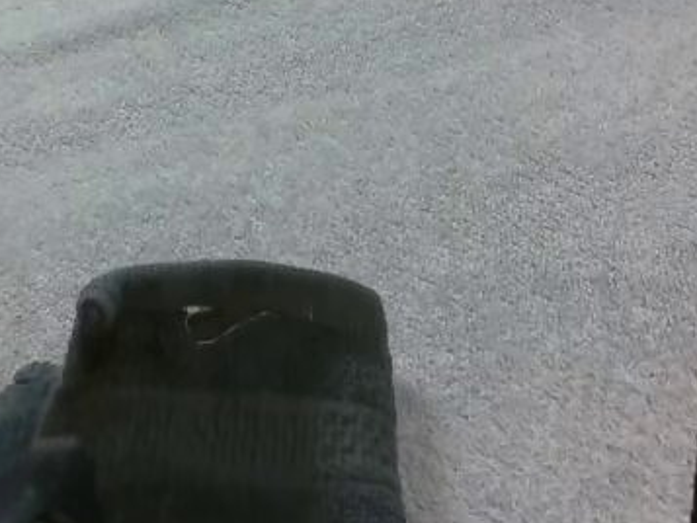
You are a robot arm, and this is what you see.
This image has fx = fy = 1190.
What's the depth of the surface at (229, 155) in this frame? No need to be exact.
Approximately 0.37 metres

I'd like the distance from the camera to the surface at (161, 160). No need to be exact.
Approximately 0.37 metres

How much distance lies between the surface at (469, 176) and the surface at (229, 155), point to point? No need to be exact.
Approximately 0.07 metres

Compute the norm of the vector from the surface at (676, 379) to the surface at (20, 209). No need to be exact.
Approximately 0.20 metres

Can you tell if the surface at (262, 4) is more than 0.69 metres away from the camera?
No

Of the surface at (20, 209) and the surface at (676, 379), which one is farther from the camera?
The surface at (20, 209)

what depth is the surface at (366, 221) at
No need to be exact.
Approximately 0.34 metres

Can you tell how far the surface at (469, 176) is from the camera? No need to be exact.
Approximately 0.35 metres

